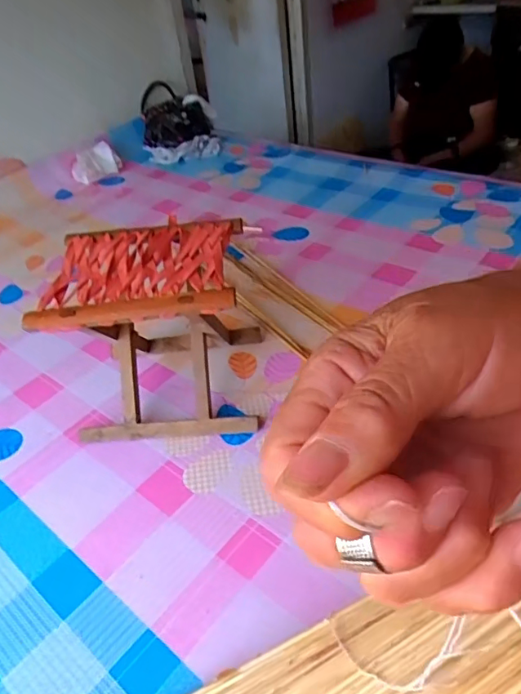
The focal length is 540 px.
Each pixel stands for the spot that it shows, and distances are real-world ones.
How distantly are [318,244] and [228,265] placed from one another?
206 mm

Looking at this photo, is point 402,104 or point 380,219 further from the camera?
point 402,104

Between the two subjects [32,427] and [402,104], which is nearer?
[32,427]

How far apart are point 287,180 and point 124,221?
0.469m

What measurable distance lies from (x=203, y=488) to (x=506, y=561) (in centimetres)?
65.7

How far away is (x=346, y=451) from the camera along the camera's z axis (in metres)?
0.129

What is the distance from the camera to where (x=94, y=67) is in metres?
1.485

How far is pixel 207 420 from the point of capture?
0.821 m

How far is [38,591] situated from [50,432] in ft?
0.910

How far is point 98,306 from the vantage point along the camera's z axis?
0.699 metres

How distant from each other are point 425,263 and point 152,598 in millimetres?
778

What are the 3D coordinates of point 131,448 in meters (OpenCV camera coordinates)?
(-0.199, 0.157, 0.831)

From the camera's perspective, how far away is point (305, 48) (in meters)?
2.246

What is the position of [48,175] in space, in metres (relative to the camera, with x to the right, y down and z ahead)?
(-0.625, -0.507, 1.586)

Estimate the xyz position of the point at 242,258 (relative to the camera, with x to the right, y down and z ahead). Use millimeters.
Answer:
(-39, -196, 1189)

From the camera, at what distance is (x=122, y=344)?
0.835 meters

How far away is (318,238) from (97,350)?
541mm

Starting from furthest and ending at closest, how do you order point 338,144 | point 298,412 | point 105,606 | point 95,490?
point 338,144, point 95,490, point 105,606, point 298,412

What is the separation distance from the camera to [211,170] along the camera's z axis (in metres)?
1.571

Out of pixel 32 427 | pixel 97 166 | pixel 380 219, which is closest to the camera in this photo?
pixel 32 427

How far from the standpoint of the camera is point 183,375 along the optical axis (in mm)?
951

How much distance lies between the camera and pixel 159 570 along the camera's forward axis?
0.680m

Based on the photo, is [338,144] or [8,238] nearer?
[8,238]
